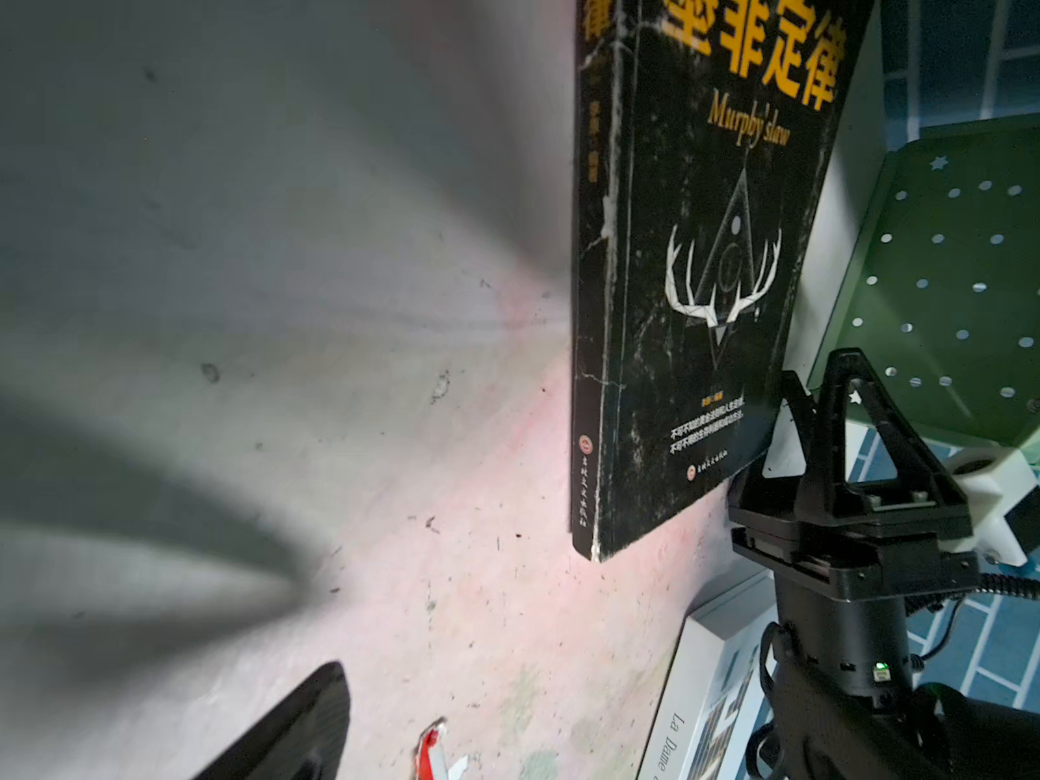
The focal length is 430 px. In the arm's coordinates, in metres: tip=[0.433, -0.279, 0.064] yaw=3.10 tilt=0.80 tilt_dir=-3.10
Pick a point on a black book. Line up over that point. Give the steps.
Black book: pixel (713, 85)
Going straight down, the gripper lands at: (434, 567)
Offset right in the image: about 0.086 m
Offset up in the image: about 0.117 m
Image right, in the arm's axes = (cos(yaw), sin(yaw)) = (cos(3.10), sin(3.10)) = (-0.999, 0.042)
Image up, in the arm's axes = (-sin(yaw), cos(yaw)) = (-0.042, -0.999)
Move = offset right * image right + offset up * image up = 0.086 * (-0.999, 0.042) + 0.117 * (-0.042, -0.999) = (-0.091, -0.113) m
New position = tip + move = (0.433, -0.279) + (-0.091, -0.113) = (0.342, -0.392) m
Distance to move = sqrt((-0.091)^2 + (-0.113)^2) = 0.145 m
Lined up to begin with (within 0.02 m)? 0.145 >= 0.02, so no
